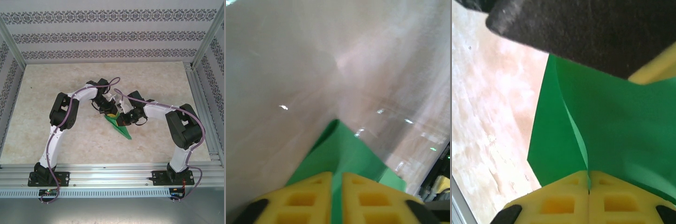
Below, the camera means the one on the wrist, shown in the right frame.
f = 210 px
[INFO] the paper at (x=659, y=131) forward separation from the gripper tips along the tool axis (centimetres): 1.5
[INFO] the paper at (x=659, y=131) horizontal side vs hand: right
